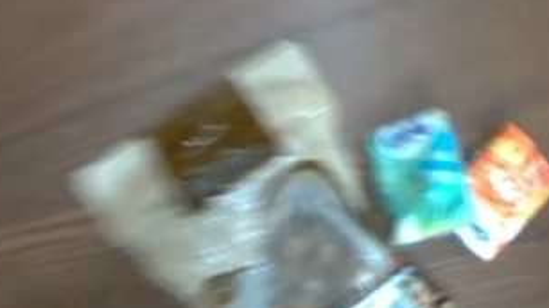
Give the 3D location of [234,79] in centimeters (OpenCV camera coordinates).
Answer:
(-2.5, -4.8, 38.9)

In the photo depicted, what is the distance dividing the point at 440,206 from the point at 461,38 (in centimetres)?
12.5

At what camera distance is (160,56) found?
0.388 m

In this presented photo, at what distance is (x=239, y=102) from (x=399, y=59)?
0.364 ft

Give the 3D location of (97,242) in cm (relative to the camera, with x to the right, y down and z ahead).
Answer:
(-11.2, 5.7, 39.0)

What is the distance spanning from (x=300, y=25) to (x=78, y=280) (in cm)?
21.9

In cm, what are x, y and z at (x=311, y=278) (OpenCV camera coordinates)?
(2.6, 8.5, 39.3)

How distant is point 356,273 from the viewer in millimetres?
381

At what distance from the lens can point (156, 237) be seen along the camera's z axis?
0.391 meters

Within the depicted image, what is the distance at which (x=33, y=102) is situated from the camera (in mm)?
388

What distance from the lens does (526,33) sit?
1.285 feet

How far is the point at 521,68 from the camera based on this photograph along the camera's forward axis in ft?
1.286

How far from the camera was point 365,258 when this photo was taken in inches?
14.95

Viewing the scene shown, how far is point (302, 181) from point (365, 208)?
0.163 ft

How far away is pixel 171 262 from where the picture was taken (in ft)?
1.284

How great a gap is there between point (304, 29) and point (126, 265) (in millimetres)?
193

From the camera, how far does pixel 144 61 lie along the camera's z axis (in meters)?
0.388

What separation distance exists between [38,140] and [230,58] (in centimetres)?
13.1
